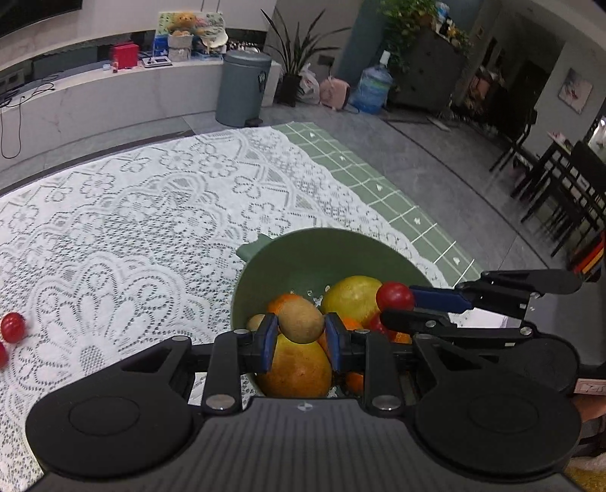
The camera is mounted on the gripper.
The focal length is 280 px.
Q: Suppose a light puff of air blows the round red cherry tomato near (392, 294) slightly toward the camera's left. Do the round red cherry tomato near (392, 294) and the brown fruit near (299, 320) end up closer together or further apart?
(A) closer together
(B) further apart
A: A
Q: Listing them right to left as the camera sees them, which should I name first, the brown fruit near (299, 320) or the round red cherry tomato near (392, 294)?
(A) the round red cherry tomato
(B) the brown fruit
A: A
